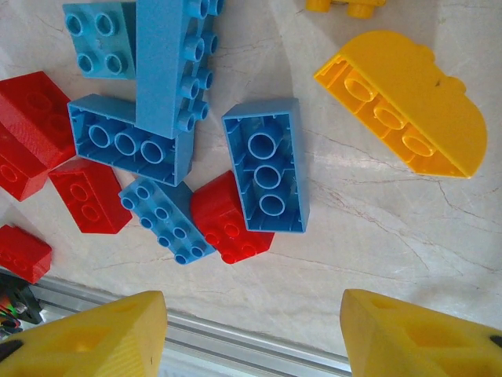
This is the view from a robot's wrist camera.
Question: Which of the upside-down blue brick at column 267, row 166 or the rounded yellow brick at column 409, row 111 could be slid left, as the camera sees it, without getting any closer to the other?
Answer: the upside-down blue brick

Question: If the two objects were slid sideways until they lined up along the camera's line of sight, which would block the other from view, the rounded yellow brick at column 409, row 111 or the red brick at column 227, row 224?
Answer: the rounded yellow brick

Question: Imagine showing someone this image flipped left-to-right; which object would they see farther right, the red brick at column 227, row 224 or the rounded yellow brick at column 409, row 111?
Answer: the red brick

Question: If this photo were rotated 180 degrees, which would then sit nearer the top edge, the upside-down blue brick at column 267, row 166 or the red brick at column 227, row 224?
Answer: the red brick

